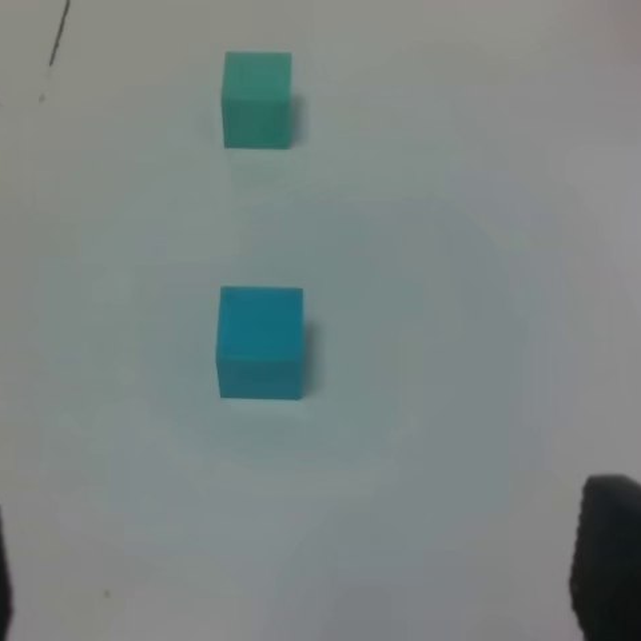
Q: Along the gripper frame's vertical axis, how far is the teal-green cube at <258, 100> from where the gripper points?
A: Up: 9 mm
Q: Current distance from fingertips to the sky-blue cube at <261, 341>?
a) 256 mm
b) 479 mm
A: a) 256 mm
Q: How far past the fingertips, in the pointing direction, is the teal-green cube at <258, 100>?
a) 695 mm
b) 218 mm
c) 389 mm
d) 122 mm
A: c) 389 mm
